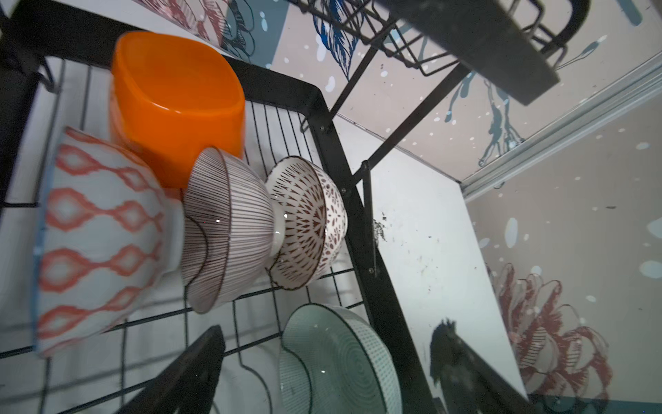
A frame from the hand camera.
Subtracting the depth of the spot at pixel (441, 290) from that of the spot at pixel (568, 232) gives 6.0 cm.
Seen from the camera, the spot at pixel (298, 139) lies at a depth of 35.7 cm.
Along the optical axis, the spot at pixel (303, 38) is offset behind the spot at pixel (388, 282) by 16.1 cm.
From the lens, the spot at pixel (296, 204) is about 22.6 cm away.
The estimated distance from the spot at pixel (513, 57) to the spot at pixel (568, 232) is 51.7 cm.
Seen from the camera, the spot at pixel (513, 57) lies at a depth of 9.8 cm.
